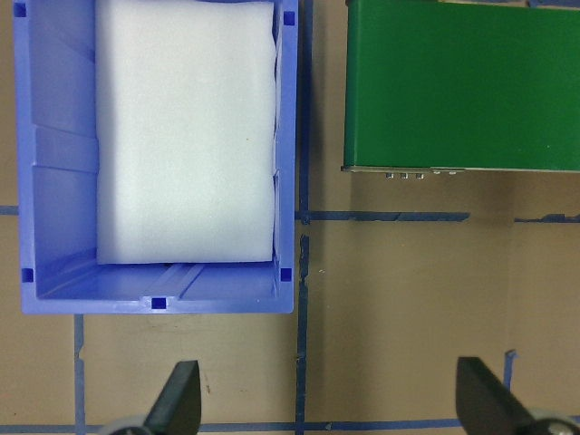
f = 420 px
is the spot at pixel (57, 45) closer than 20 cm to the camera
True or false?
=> False
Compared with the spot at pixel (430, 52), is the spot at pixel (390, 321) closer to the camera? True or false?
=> False
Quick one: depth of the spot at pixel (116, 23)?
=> 40.2 cm
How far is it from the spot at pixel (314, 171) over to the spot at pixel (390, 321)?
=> 18.5 cm
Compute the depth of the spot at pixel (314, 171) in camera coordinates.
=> 44.9 cm
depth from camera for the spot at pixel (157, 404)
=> 11.5 cm
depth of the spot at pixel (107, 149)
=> 40.9 cm
